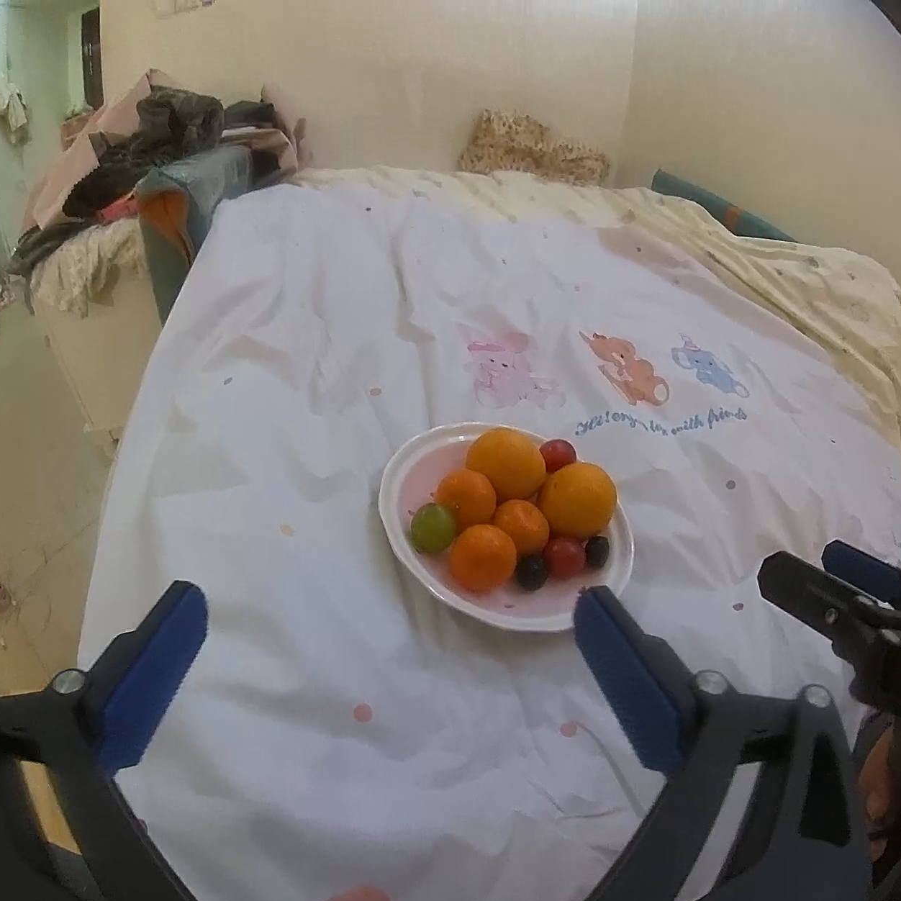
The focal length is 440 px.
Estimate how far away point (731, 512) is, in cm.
33.2
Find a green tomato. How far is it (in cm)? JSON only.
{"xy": [432, 527], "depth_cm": 29.1}
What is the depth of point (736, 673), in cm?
20.5
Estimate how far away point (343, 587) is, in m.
0.265
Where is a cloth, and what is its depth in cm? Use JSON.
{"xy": [504, 141], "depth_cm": 128.8}
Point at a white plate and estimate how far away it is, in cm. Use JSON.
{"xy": [416, 469], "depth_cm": 34.6}
